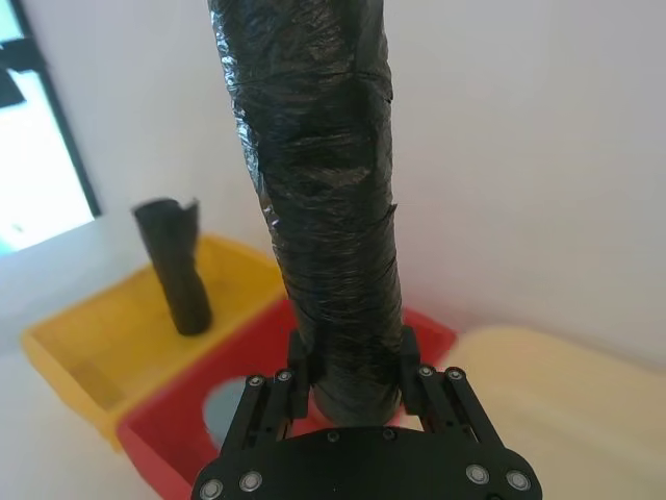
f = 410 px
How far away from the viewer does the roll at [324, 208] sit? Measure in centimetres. Around 11.8 centimetres
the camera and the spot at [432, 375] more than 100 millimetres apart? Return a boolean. True
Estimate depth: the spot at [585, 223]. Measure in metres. Around 0.358 metres
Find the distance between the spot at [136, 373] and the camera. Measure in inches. Around 18.7 inches
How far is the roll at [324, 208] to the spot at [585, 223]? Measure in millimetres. Around 328 millimetres
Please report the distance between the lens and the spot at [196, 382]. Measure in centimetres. Around 38.0 centimetres
